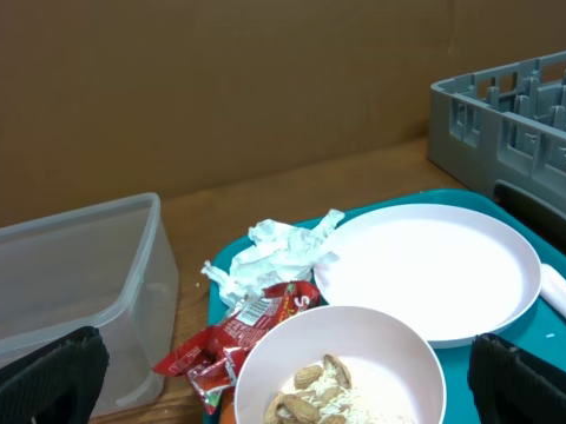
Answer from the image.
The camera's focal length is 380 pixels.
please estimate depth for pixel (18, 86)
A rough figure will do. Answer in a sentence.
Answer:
The camera is 517 mm from pixel (18, 86).
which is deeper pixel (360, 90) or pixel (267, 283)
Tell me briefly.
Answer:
pixel (360, 90)
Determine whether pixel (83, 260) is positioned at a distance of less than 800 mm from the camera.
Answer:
Yes
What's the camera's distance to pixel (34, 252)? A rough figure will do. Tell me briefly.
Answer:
388 mm, roughly.
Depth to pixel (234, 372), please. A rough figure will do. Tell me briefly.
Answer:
Somewhere near 236 mm.
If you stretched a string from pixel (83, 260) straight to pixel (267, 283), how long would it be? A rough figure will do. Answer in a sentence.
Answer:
That's roughly 205 mm.
